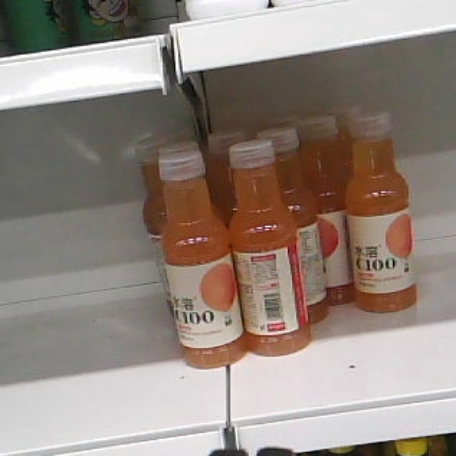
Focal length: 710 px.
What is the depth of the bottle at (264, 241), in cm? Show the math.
Physical size ≈ 19.6 cm
Edges: (250, 142), (280, 354)
Size in the image = √((280 - 250)² + (354 - 142)²) = 214 px
Depth = focal length × physical size / size in the image = 710 × 19.6 / 214 = 65.0 cm
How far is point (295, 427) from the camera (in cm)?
57.4
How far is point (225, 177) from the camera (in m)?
0.659
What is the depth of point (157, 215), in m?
0.732
